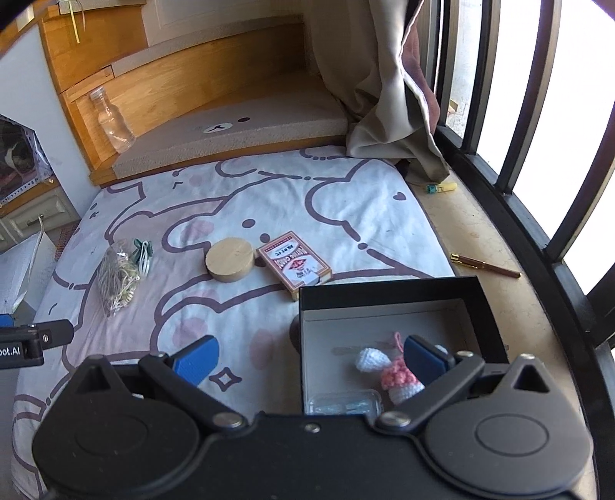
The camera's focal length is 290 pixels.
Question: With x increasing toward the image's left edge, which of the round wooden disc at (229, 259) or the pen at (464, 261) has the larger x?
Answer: the round wooden disc

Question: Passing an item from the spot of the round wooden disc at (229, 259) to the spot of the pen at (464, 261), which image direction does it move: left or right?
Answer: right

